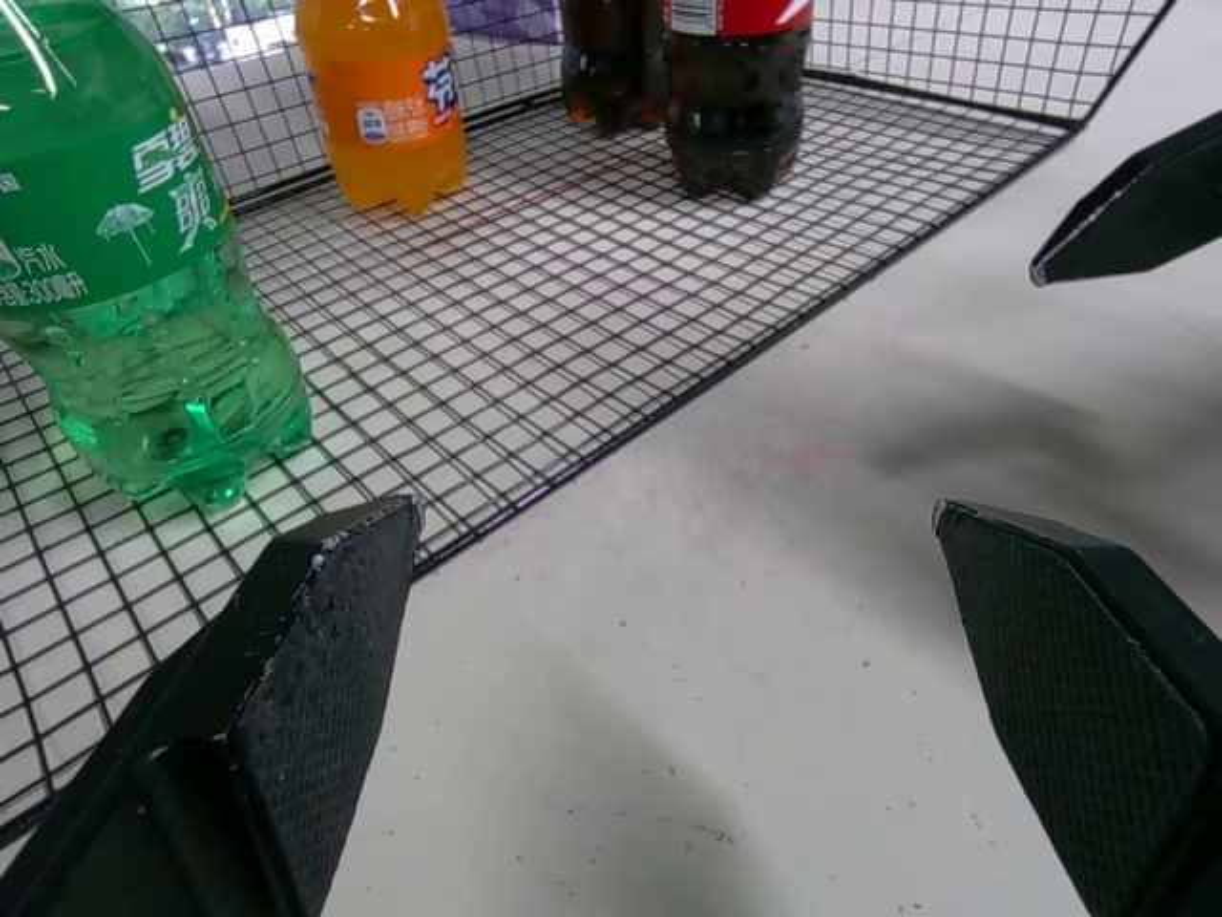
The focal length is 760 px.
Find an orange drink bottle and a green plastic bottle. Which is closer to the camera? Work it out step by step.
Orange drink bottle: pixel (382, 96), depth ≈ 29.6 cm
Green plastic bottle: pixel (134, 287), depth ≈ 16.2 cm
Depths: 16.2 < 29.6
Answer: green plastic bottle
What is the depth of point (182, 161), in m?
0.163
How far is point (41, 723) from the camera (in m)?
0.160
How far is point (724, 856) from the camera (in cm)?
12.9
